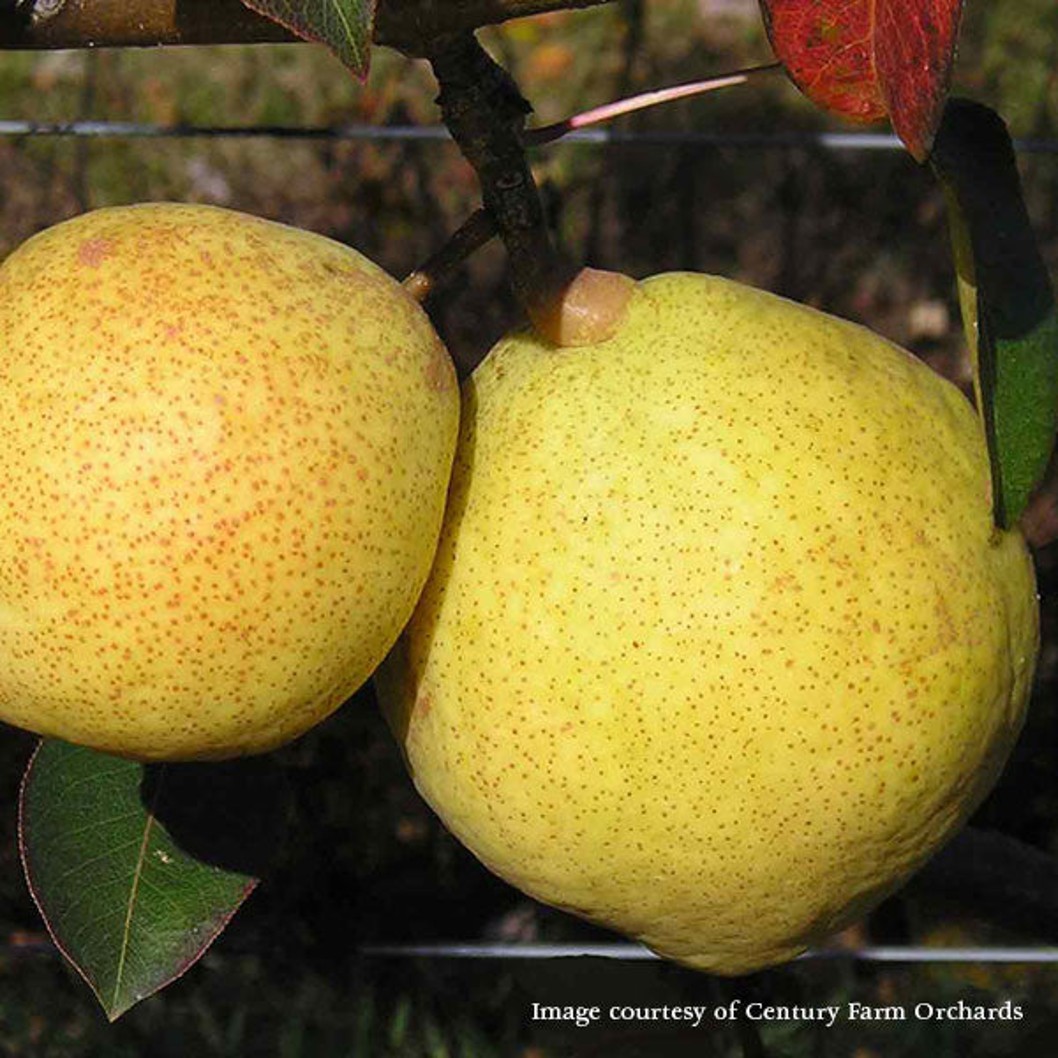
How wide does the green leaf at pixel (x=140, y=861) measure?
1.4 inches
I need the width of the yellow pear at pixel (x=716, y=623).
3.1 inches
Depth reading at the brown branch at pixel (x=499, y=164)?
12.7 inches
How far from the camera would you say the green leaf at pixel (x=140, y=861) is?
14.4 inches
